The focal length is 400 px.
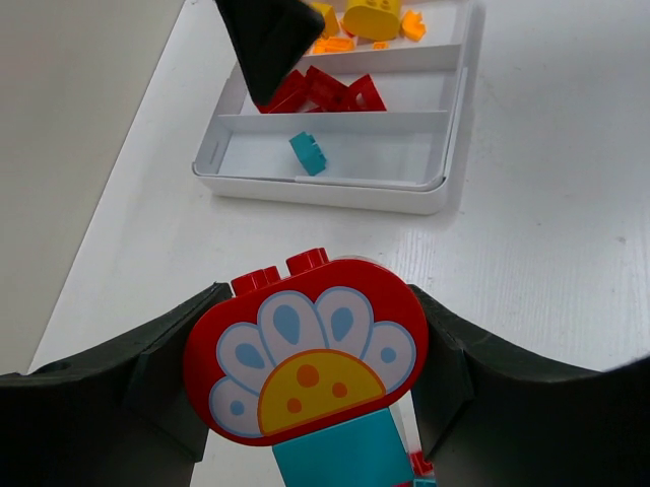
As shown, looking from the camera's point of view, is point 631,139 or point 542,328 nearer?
point 542,328

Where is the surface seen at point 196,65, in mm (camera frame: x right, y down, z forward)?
(-184, -258, 553)

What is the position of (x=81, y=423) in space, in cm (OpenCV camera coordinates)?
(-3.8, 2.7, 6.1)

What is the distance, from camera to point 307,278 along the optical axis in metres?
0.097

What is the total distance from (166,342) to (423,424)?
7.3 centimetres

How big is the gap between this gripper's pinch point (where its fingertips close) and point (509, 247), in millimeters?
248

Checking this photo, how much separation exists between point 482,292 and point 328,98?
0.815 ft

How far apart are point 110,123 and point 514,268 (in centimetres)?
51.6

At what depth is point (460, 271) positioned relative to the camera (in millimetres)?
343

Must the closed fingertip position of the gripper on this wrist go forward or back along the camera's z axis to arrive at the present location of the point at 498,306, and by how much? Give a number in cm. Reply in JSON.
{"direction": "forward", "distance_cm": 17.5}

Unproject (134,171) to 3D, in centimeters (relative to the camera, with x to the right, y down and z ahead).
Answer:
(-25.2, -10.1, 51.5)

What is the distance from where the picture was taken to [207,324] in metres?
0.099

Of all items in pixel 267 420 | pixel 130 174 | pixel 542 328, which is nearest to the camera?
pixel 267 420

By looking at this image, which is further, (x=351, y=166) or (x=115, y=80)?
(x=115, y=80)

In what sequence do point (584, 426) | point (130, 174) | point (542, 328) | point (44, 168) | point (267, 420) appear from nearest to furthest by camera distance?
point (584, 426) < point (267, 420) < point (542, 328) < point (44, 168) < point (130, 174)

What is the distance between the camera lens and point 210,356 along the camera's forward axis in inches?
3.84

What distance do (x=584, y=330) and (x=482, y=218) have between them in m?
0.119

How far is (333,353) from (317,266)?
22 millimetres

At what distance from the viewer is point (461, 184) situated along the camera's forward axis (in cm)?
37.1

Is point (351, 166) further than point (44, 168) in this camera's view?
No

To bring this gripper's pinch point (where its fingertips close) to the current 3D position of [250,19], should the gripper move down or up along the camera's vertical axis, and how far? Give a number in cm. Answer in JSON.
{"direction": "up", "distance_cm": 15.8}

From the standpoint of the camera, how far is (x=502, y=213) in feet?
1.148

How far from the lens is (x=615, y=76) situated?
36.1 centimetres

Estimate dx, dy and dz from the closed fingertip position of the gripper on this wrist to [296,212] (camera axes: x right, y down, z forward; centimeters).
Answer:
(-2.8, -5.5, 26.7)

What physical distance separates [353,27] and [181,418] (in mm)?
456

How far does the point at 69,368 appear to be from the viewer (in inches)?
2.88

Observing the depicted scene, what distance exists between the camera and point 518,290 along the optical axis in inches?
12.75
